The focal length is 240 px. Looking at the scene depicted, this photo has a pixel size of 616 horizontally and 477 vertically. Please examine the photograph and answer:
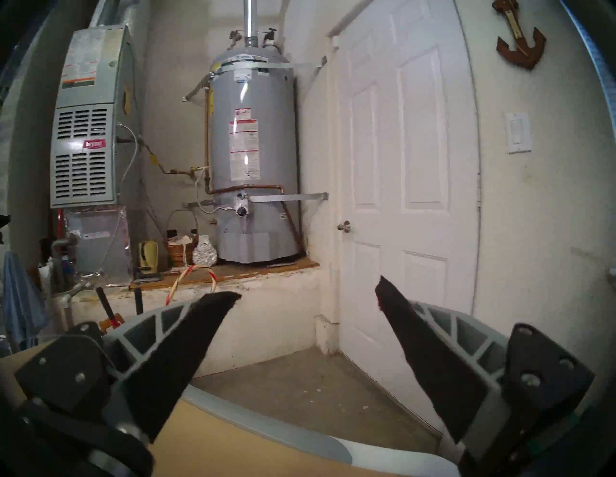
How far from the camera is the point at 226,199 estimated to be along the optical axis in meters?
1.49

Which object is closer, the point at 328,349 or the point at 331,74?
the point at 331,74

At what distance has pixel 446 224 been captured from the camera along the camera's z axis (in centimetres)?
80.0

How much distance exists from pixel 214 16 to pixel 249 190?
71.26 inches

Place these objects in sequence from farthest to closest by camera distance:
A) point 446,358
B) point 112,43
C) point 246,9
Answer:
point 246,9 → point 112,43 → point 446,358

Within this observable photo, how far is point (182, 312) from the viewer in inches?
3.18

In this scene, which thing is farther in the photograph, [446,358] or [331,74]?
[331,74]

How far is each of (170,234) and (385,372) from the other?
1601mm

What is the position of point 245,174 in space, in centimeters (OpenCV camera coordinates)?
(-37.5, -37.0, 145.5)

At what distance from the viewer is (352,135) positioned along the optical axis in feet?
4.09

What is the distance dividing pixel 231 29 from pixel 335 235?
2096 millimetres

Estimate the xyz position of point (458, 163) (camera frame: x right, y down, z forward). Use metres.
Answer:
(0.520, -0.236, 0.735)

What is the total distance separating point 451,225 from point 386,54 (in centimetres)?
82.7

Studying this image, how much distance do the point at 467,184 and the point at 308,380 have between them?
1.28m

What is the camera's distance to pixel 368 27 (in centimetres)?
103.3

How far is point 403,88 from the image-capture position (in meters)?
0.91

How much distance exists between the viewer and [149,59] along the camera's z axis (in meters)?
1.60

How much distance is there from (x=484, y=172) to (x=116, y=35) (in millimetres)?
1819

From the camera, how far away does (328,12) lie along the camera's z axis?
1.26m

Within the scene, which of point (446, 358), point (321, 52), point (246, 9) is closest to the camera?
point (446, 358)

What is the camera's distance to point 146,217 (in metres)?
1.62

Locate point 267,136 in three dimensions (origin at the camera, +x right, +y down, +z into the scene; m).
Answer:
(-0.238, -0.626, 1.488)
